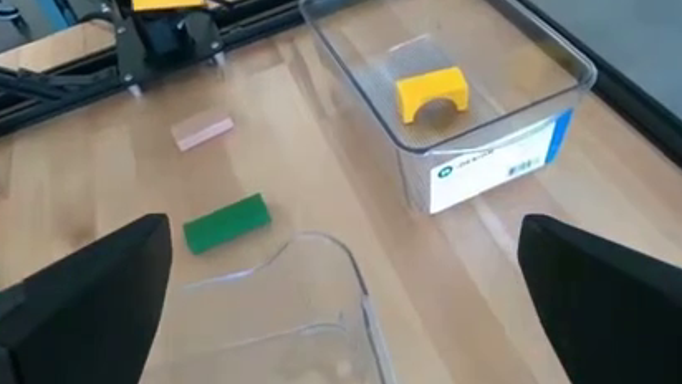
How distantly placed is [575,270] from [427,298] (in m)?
0.33

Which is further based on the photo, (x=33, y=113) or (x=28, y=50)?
(x=28, y=50)

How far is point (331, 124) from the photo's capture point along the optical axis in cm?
53.3

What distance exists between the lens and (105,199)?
1.678ft

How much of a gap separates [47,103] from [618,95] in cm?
59.6

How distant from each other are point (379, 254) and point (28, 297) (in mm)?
380

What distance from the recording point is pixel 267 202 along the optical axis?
485 mm

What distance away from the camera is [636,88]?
485 mm

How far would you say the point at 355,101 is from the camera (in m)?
0.55

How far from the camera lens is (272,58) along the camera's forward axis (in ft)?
2.00

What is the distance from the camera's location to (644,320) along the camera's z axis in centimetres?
8.0

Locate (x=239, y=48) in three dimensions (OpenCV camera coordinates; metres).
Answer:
(-0.124, -0.173, 0.628)

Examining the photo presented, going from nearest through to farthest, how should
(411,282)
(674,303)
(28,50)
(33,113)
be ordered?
(674,303), (411,282), (33,113), (28,50)

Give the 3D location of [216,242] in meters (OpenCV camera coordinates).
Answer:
(-0.109, 0.043, 0.458)

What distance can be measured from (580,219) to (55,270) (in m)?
0.42

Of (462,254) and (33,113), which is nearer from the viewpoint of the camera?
(462,254)

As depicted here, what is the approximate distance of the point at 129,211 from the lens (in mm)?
499
